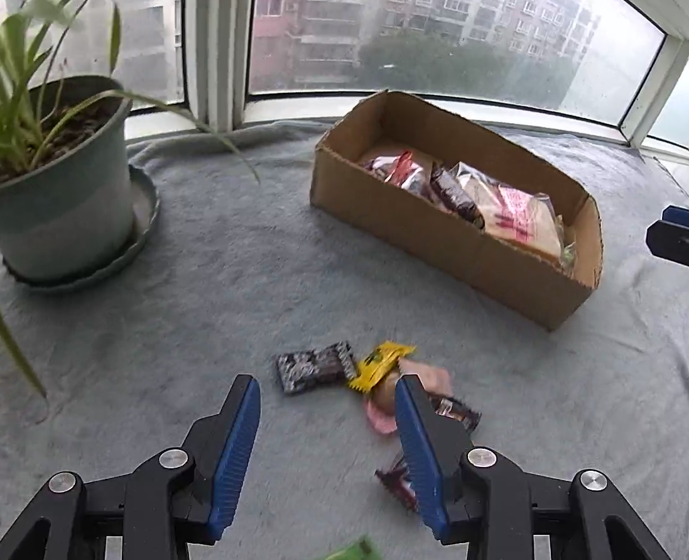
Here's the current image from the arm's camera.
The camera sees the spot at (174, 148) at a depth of 34.5 cm.
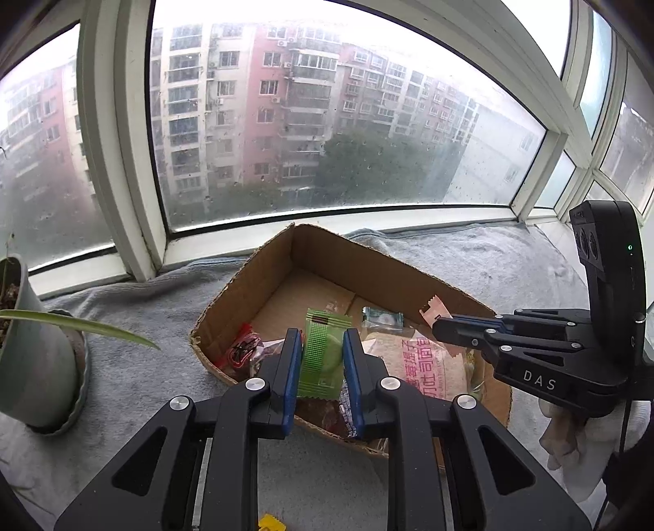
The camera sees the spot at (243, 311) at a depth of 21.9 cm.
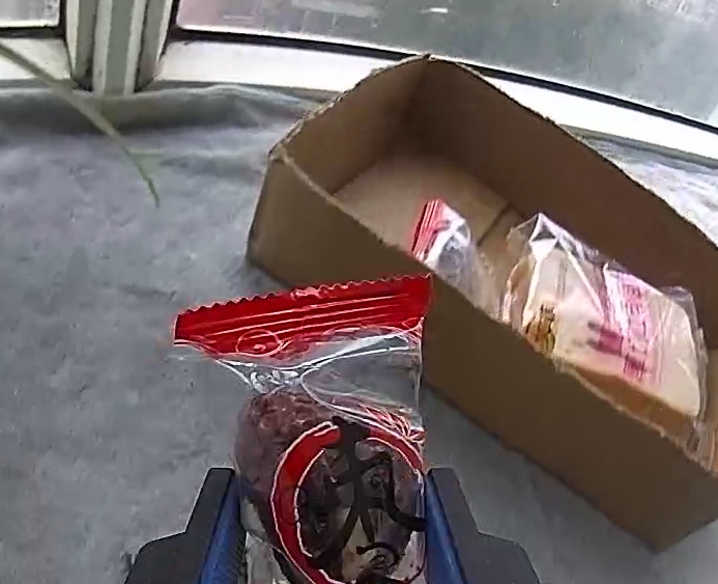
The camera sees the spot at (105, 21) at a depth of 29.4 cm.
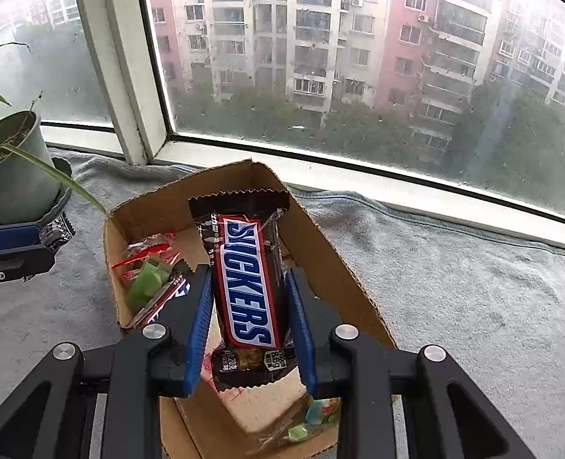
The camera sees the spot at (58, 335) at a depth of 22.7 cm.
